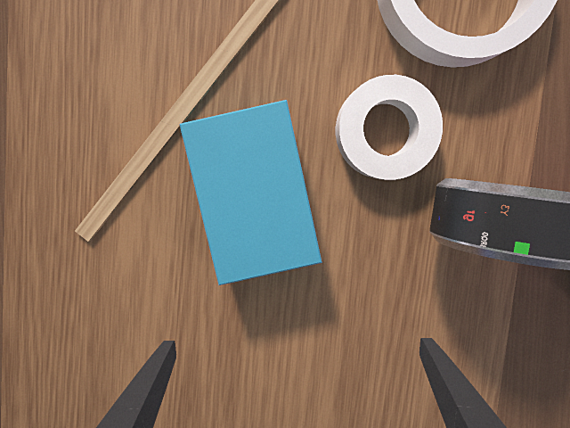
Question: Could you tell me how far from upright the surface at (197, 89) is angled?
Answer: 90°

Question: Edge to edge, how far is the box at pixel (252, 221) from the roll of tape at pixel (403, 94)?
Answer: 2.6 centimetres

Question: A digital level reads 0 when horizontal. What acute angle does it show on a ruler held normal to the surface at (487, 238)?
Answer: 47°

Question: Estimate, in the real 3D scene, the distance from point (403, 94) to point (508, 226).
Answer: 9.6 centimetres

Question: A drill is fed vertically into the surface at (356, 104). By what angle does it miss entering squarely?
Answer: 0°

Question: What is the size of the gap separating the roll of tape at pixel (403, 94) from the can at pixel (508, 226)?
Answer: 1.3 centimetres

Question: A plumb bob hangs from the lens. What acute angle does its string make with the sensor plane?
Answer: 84°

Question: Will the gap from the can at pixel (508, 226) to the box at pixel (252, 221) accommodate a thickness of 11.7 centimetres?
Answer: No

